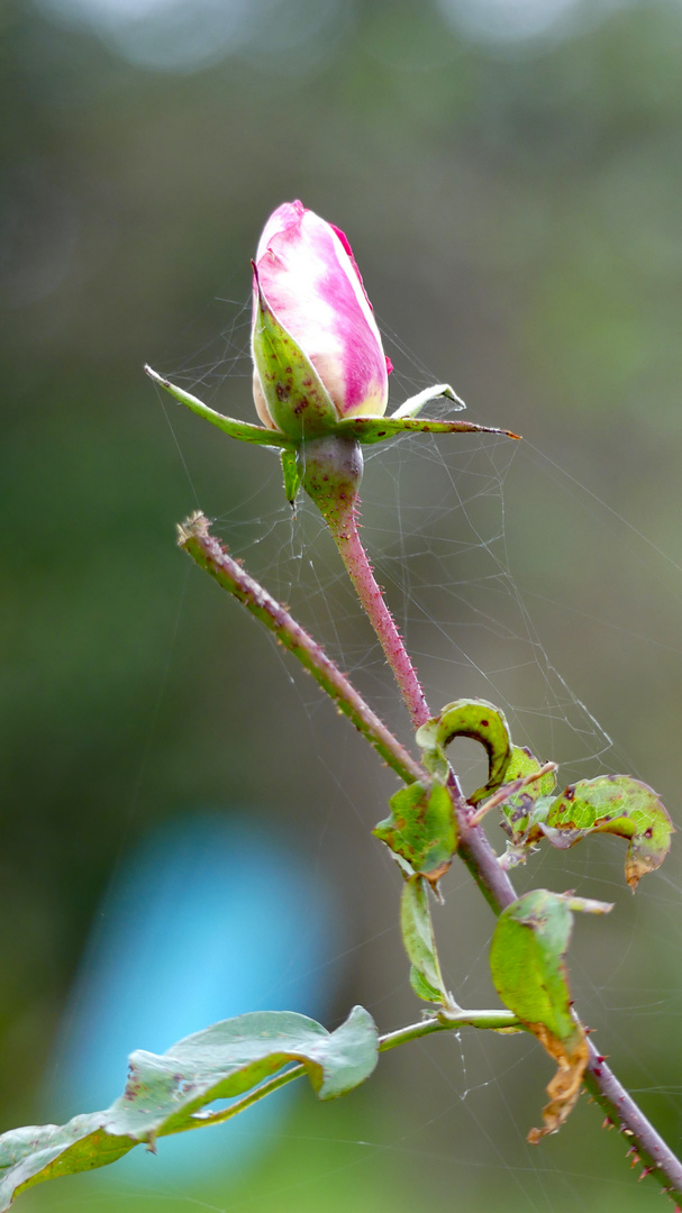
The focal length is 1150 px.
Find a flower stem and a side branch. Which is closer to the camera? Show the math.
Flower stem: at (342, 521), depth ≈ 16.6 cm
Side branch: at (294, 641), depth ≈ 13.1 cm
Depths: 13.1 < 16.6
Answer: side branch
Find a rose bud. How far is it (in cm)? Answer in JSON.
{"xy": [312, 328], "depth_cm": 16.7}
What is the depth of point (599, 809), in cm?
16.6
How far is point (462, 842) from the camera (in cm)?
13.5
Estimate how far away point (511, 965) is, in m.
0.127
